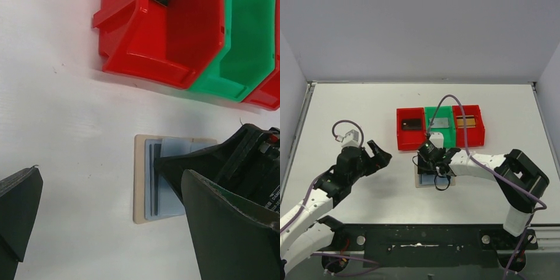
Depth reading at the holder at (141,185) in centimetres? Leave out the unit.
31.5
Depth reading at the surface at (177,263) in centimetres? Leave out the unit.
35.8
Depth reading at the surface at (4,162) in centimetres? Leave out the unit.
21.4
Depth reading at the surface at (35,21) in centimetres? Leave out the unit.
23.3
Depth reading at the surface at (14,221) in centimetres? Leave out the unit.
10.8
